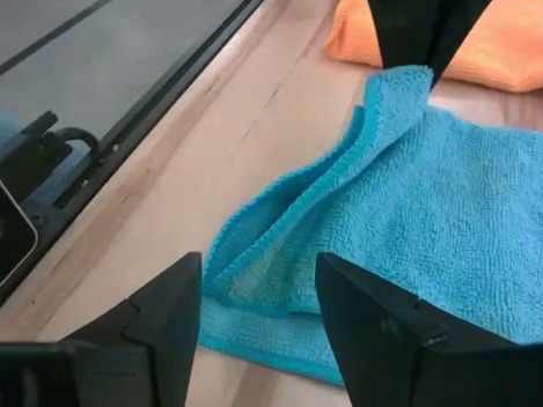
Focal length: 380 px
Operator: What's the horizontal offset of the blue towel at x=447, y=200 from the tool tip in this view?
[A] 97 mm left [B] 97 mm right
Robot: B
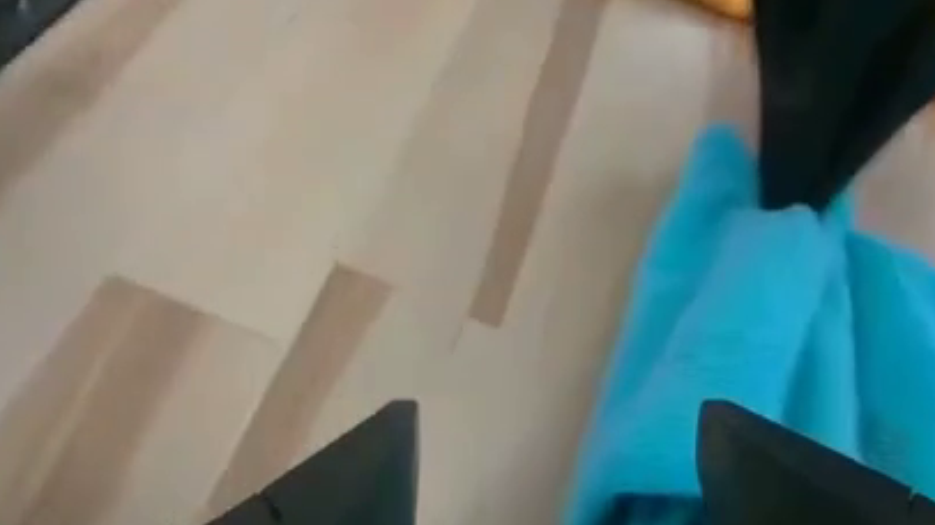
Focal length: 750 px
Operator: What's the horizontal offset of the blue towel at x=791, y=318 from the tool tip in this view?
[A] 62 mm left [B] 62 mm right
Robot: B
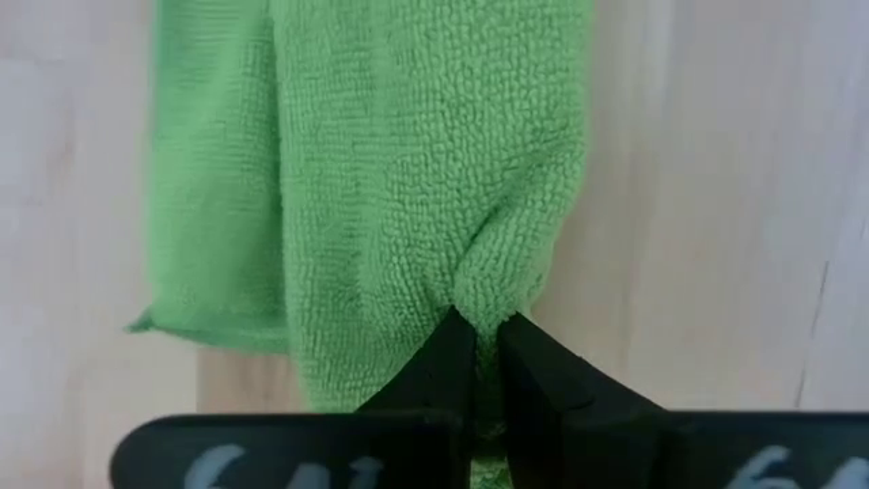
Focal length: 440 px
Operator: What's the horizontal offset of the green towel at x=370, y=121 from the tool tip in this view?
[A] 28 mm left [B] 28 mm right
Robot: A
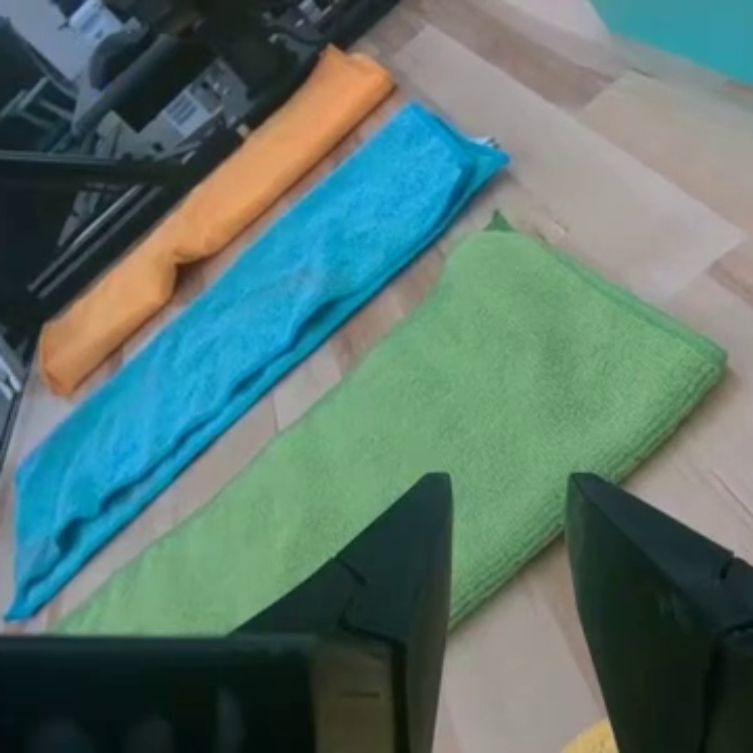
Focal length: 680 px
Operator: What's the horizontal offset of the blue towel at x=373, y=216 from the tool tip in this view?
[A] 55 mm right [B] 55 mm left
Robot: B
